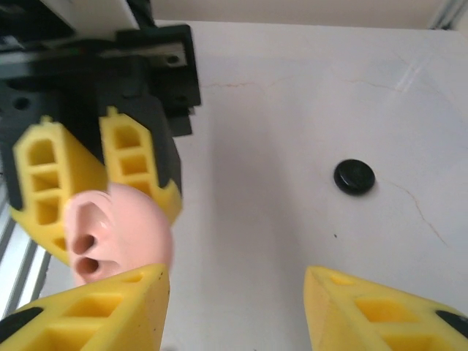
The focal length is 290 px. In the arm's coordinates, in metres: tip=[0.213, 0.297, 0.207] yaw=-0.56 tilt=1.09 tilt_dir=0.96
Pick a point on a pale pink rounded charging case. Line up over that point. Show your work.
Pale pink rounded charging case: at (118, 230)
Spot straight below the gripper: (214, 340)
Gap right in the picture ≈ -0.042 m
Gap up in the picture ≈ 0.016 m
Picture right, in the arm's axes = (cos(yaw), sin(yaw)) = (cos(-0.56), sin(-0.56)) = (0.847, -0.531)
Picture up, in the arm's axes = (-sin(yaw), cos(yaw)) = (0.531, 0.847)
Move = gap right × picture right + gap up × picture up = -0.042 × (0.847, -0.531) + 0.016 × (0.531, 0.847) = (-0.027, 0.036) m
Goal = tip + move = (0.213, 0.297) + (-0.027, 0.036) = (0.186, 0.333) m
Distance to move = √((-0.027)² + 0.036²) = 0.045 m
Lined up before moving (within 0.02 m)? 0.045 ≥ 0.02, so no
